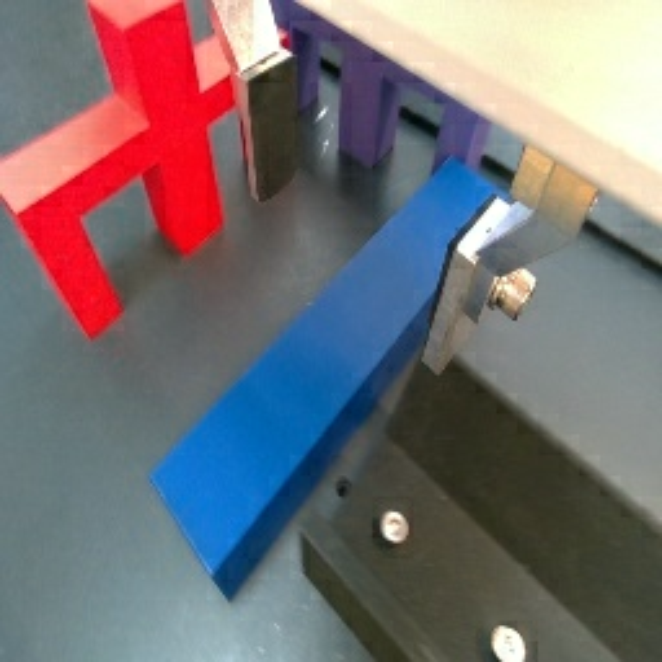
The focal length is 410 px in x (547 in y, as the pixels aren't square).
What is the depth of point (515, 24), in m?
0.061
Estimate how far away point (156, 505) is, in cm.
17.6
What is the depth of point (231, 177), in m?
0.275
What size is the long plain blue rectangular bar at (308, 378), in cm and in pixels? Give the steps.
Physical size ≈ 19.5 cm
Edges: (188, 540), (465, 169)
Size in pixels = sqrt((465 - 188)^2 + (540 - 169)^2) = 463 px
